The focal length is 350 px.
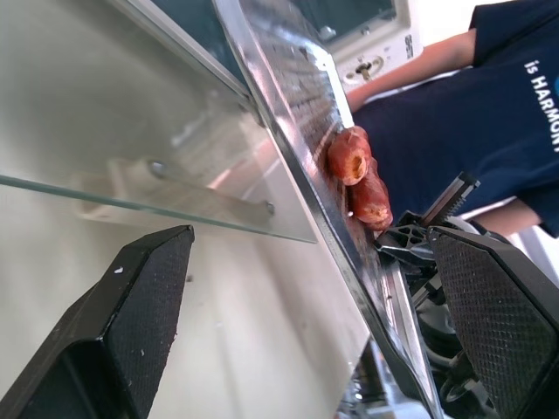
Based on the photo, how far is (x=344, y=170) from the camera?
0.172 meters

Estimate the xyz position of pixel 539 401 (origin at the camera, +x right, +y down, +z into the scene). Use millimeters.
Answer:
(47, 34, 60)

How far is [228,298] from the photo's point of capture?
24.1 cm

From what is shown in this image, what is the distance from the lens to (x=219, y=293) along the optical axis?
0.766ft

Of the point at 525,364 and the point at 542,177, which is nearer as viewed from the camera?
the point at 525,364

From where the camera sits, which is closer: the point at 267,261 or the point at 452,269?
the point at 452,269

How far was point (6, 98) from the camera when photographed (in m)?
0.144

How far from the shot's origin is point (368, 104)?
0.904m

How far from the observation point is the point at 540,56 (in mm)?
761

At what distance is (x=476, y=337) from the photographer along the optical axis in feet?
0.259

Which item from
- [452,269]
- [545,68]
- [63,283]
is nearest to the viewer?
[452,269]

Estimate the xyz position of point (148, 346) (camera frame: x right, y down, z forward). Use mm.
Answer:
(-27, 28, 71)

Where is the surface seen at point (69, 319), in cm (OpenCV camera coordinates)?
(-3.7, 1.9, 6.0)

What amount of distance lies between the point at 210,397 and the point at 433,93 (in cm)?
85.9

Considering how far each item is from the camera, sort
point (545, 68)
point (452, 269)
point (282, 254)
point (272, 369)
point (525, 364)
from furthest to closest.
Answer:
point (545, 68), point (282, 254), point (272, 369), point (452, 269), point (525, 364)

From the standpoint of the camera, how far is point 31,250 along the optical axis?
13.3cm

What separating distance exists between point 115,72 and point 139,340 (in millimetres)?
196

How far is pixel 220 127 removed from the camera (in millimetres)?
317

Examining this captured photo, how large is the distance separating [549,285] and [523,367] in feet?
0.055

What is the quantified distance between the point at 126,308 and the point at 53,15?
0.195 meters

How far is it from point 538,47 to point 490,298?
0.970 m

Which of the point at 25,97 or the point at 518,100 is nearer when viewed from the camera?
the point at 25,97

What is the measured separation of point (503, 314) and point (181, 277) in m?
0.077
